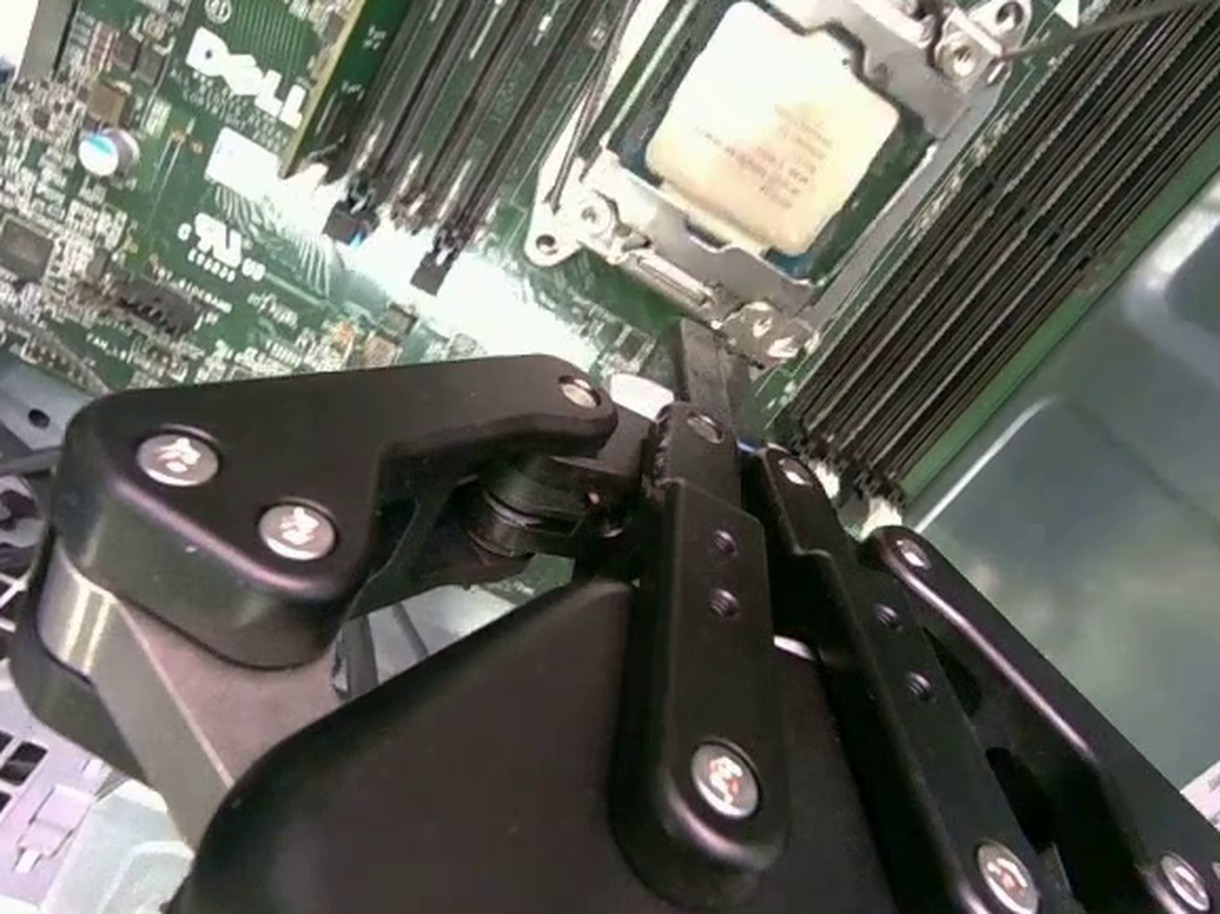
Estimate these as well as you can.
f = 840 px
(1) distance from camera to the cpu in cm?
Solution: approx. 17.7 cm
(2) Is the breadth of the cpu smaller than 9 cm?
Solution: yes
